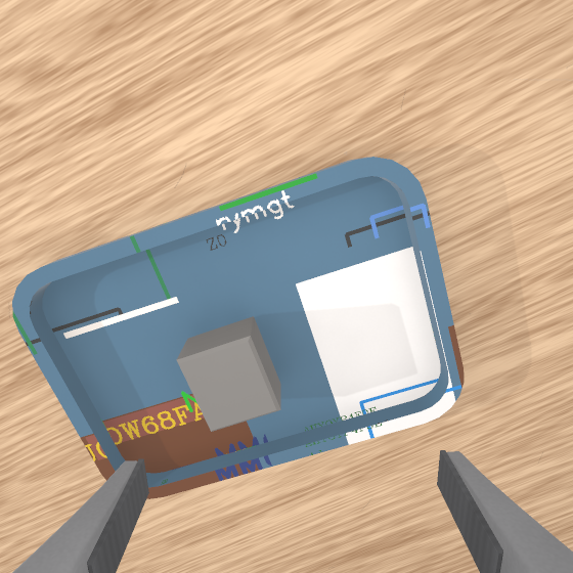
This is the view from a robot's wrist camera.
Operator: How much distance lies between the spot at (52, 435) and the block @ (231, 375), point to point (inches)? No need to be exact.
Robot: 4 in.
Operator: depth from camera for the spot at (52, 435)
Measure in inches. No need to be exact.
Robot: 7 in.
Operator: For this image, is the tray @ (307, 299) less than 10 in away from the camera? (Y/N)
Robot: Y.
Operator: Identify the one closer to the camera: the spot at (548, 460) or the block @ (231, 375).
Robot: The block @ (231, 375).
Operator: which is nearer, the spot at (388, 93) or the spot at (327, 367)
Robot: The spot at (388, 93).
